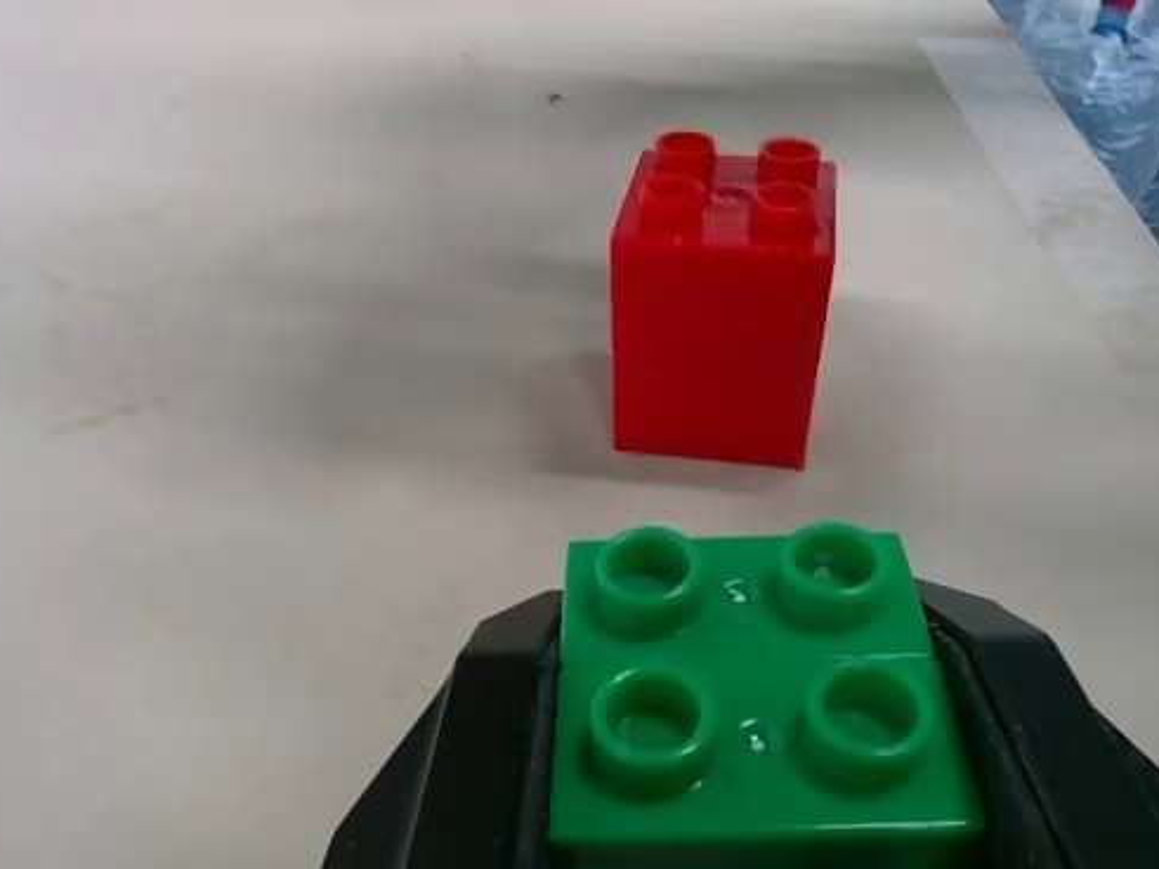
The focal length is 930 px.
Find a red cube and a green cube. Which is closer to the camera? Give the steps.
Red cube: at (723, 303), depth ≈ 13.2 cm
Green cube: at (758, 735), depth ≈ 7.2 cm
Comparison: 7.2 < 13.2
Closer: green cube
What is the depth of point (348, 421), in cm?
15.5
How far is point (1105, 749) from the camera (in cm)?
6.5
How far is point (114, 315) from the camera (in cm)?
17.8
